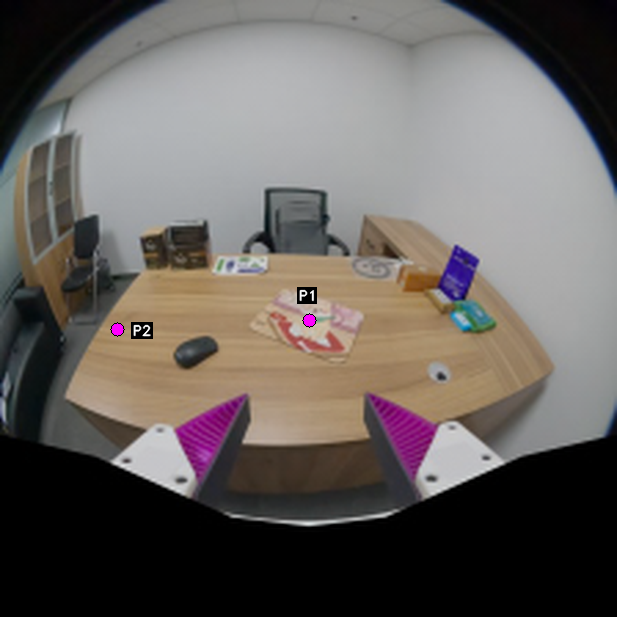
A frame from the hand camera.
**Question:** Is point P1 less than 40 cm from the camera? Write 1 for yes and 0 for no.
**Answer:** 0

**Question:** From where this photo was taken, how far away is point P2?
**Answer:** 52.1 cm.

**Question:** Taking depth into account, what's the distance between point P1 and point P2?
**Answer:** 56.4 cm.

